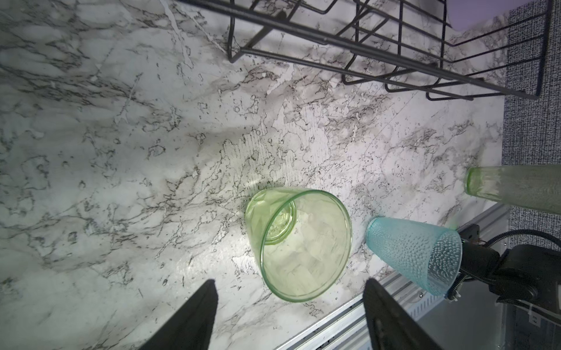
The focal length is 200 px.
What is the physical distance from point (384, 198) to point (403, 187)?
0.049 metres

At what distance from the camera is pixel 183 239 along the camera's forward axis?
0.637 feet

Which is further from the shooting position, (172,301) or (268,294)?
(268,294)

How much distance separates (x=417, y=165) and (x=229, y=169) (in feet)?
1.068

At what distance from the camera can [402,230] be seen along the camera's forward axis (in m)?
0.263

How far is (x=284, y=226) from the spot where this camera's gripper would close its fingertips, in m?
0.144

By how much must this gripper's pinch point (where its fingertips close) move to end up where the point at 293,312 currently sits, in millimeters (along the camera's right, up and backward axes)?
(7, -116, -168)

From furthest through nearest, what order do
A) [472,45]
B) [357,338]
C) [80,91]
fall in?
1. [472,45]
2. [357,338]
3. [80,91]

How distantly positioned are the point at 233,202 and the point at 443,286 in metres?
0.274

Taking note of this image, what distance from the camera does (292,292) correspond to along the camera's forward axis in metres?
0.156

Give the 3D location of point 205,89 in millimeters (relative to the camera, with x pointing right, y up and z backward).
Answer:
(-80, 82, -190)

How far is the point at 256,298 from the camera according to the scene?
236mm

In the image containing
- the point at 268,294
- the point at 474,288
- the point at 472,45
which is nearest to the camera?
the point at 268,294

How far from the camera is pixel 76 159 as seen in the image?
15.4 centimetres

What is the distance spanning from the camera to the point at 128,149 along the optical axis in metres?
0.168

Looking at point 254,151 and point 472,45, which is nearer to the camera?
point 254,151

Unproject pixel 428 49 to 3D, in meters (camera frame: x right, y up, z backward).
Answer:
(0.236, 0.207, -0.332)

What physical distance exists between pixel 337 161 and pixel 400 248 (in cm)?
13.2

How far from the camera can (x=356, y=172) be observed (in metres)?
0.288

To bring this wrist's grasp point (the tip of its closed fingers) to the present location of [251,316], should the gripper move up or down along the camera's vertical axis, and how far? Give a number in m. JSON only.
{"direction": "down", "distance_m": 0.103}

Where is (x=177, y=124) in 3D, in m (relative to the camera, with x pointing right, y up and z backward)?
(-0.104, 0.048, -0.182)

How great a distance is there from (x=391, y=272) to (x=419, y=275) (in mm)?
135

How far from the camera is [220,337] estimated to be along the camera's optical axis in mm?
221

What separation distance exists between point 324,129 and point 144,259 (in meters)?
0.235

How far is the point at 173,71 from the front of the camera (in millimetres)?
177

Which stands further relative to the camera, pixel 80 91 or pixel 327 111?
pixel 327 111

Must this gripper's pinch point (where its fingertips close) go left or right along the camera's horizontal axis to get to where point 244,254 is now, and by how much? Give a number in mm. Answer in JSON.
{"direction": "left", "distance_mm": 50}
